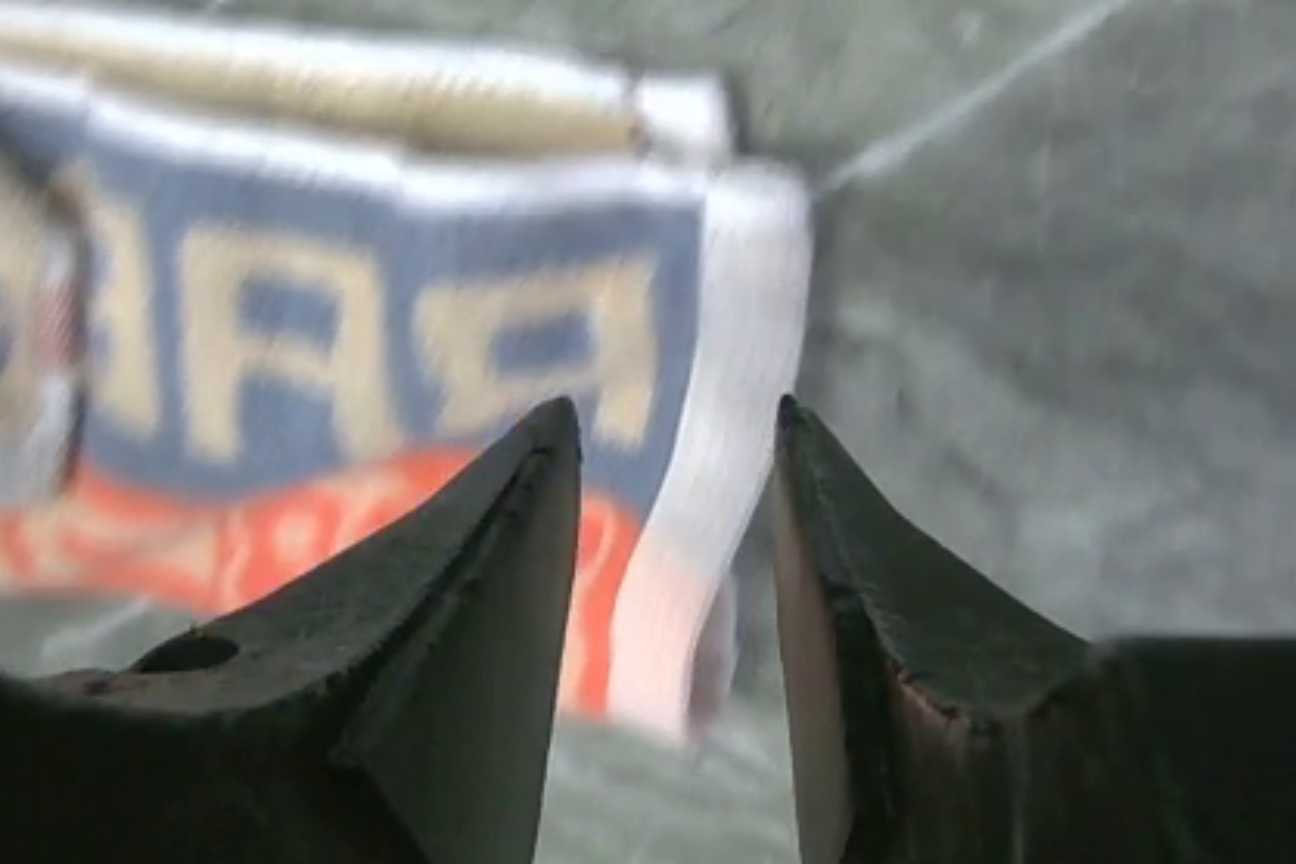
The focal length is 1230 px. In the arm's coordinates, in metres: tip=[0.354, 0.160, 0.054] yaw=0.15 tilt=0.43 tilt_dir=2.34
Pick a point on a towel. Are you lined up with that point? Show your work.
Towel: pixel (91, 303)
Where the gripper would land: (741, 293)
Gap right in the image ~ -0.107 m
Gap up in the image ~ -0.012 m
Image right, in the arm's axes = (cos(yaw), sin(yaw)) = (cos(0.15), sin(0.15)) = (0.989, 0.149)
Image up, in the arm's axes = (-sin(yaw), cos(yaw)) = (-0.149, 0.989)
Move = gap right * image right + gap up * image up = -0.107 * (0.989, 0.149) + (-0.012) * (-0.149, 0.989) = (-0.104, -0.028) m
Goal = tip + move = (0.354, 0.160) + (-0.104, -0.028) = (0.250, 0.132) m
Length of the move = sqrt((-0.104)**2 + (-0.028)**2) = 0.108 m
Lined up (within 0.02 m)? 0.108 >= 0.02, so no
